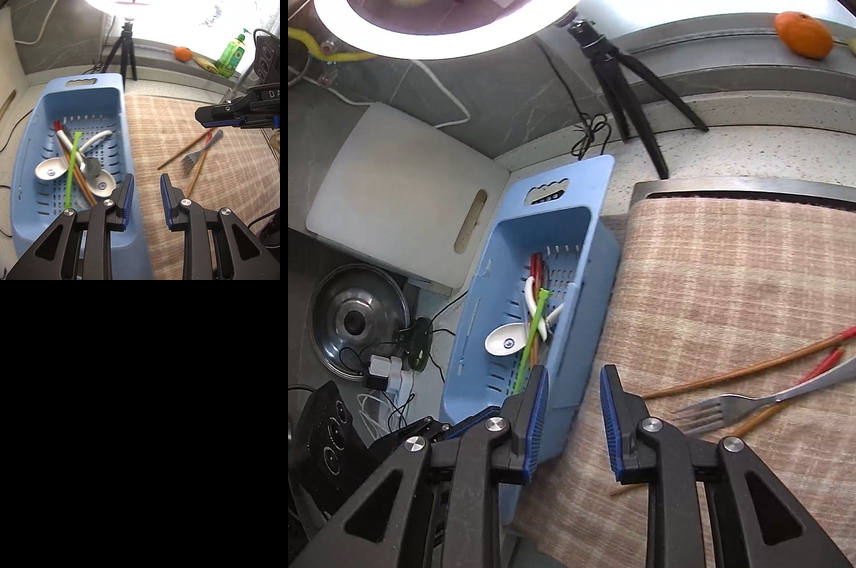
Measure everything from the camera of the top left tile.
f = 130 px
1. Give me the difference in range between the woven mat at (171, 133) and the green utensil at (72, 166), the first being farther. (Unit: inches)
2.8 inches
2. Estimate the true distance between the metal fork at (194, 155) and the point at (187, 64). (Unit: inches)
14.9 inches
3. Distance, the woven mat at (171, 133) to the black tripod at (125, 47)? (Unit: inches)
9.8 inches
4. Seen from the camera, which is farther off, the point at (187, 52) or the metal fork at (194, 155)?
the point at (187, 52)
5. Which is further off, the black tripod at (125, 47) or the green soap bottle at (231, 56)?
the green soap bottle
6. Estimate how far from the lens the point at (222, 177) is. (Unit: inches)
9.0 inches
